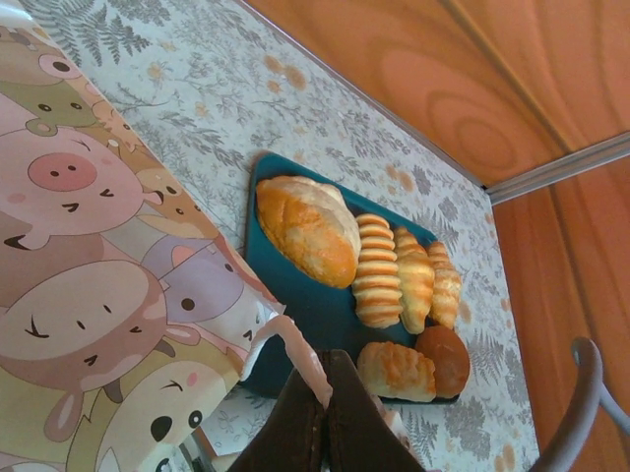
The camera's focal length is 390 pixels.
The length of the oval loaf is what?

About 0.14 m.

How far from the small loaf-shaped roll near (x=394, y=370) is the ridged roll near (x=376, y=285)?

About 0.10 m.

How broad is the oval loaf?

About 0.09 m.

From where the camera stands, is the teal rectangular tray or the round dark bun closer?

The teal rectangular tray.

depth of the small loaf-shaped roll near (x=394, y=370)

About 0.43 m.

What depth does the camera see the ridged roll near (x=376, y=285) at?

About 0.46 m.

